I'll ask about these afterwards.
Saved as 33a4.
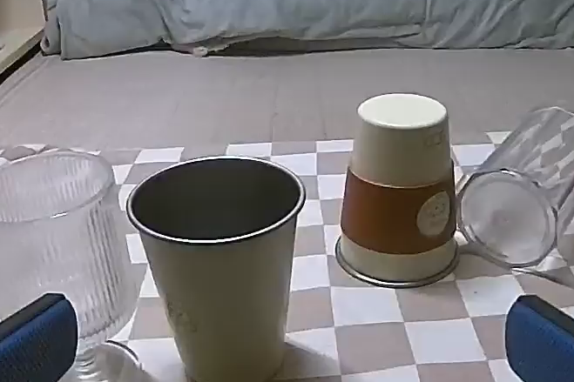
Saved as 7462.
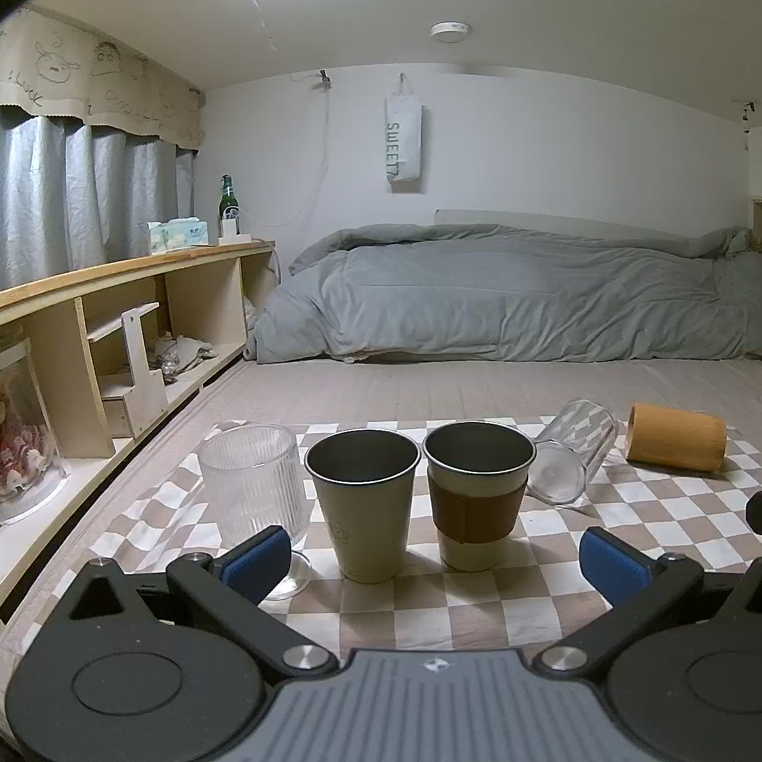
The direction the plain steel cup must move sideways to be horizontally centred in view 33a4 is right.
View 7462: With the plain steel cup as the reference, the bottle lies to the left in the picture.
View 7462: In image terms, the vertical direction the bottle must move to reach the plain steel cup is down.
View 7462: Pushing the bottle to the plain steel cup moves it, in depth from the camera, closer
